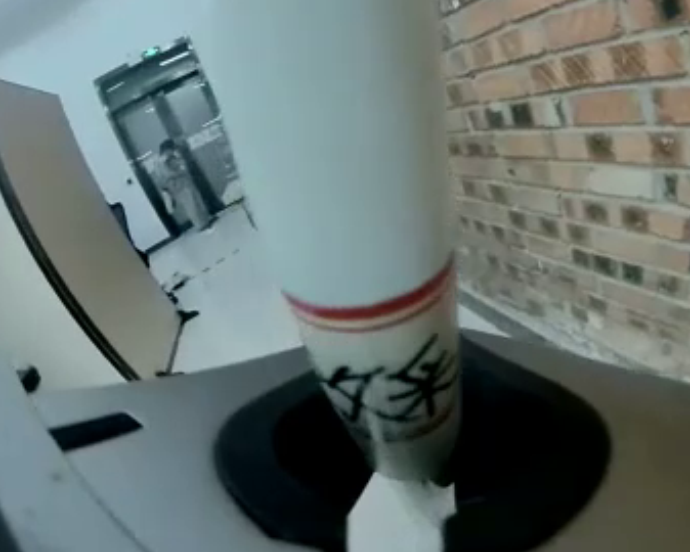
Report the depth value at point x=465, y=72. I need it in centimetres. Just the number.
44.1
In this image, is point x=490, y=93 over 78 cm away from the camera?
No.
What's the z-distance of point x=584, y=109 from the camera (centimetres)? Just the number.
29.0
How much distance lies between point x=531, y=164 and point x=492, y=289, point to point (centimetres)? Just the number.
51.7
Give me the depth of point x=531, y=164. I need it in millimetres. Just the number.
449
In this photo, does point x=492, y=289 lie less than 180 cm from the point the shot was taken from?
Yes.
